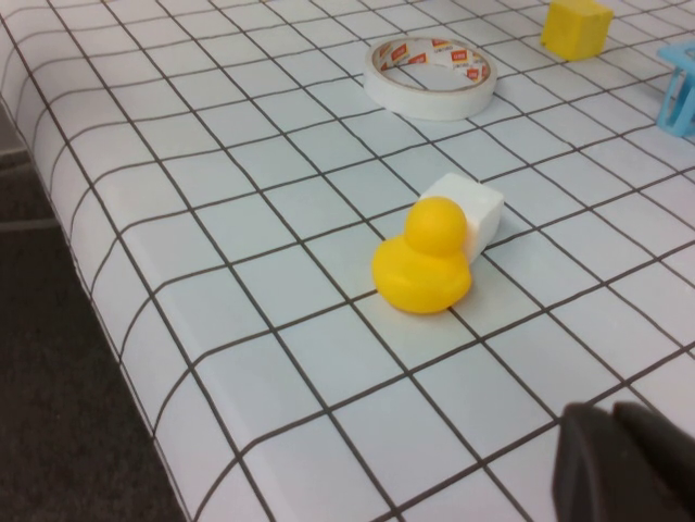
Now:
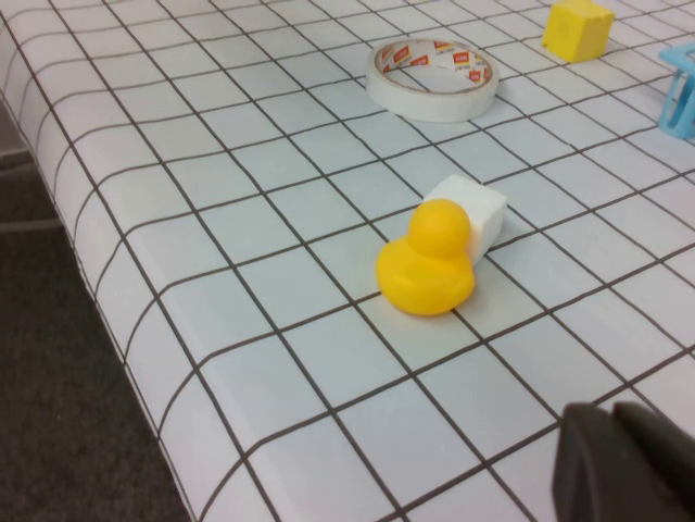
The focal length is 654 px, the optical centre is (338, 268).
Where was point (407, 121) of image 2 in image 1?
[405, 119]
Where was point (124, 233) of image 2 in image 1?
[119, 231]
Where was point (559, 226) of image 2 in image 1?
[557, 224]
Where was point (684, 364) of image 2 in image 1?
[682, 363]
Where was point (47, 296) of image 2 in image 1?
[46, 295]
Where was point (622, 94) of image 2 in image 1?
[621, 92]
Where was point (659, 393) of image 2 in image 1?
[656, 392]
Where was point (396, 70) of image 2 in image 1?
[394, 68]
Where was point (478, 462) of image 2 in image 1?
[474, 461]
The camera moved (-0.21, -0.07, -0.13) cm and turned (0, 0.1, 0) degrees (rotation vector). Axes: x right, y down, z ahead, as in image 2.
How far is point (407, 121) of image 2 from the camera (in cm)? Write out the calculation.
Same point in image 1: (405, 119)
Lens distortion: small
Without the rotation = (405, 119) rotated by (0, -0.1, 0) degrees = (404, 119)
Disparity in x = 404 - 407 = -3 px, too small to triangulate
Estimated depth: about 42.4 cm
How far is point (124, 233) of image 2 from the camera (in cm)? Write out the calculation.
Same point in image 1: (119, 231)
Lens distortion: small
Without the rotation = (119, 231) rotated by (0, -0.1, 0) degrees = (118, 231)
Disparity in x = 118 - 124 = -6 px, too small to triangulate
Estimated depth: about 32.6 cm
